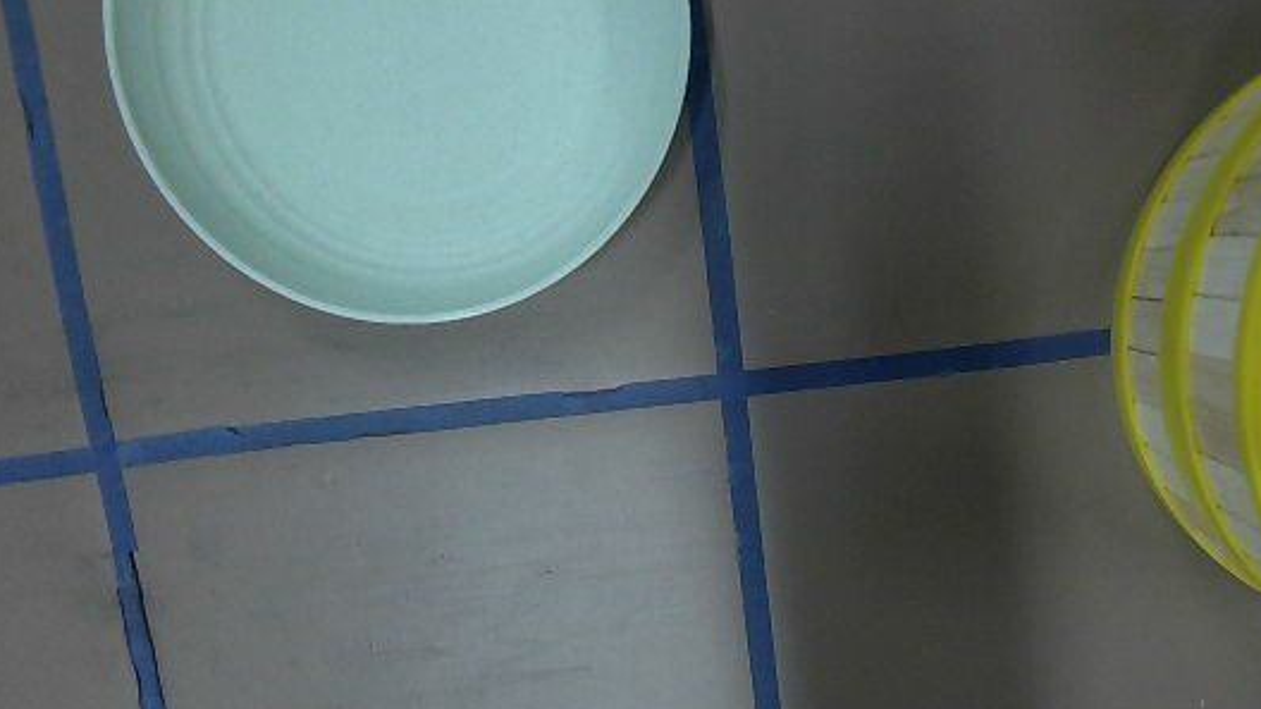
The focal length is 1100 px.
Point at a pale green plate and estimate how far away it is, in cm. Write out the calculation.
Location: (392, 70)
Opposite edges: (113, 82), (686, 82)
Apparent size = 686 - 113 = 573 px
Physical size: about 19.9 cm
Distance from the camera = focal length * physical size / apparent size = 1100 * 19.9 / 573 = 38.2 cm
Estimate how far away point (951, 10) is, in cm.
39.9
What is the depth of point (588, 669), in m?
0.436
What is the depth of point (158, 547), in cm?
42.9
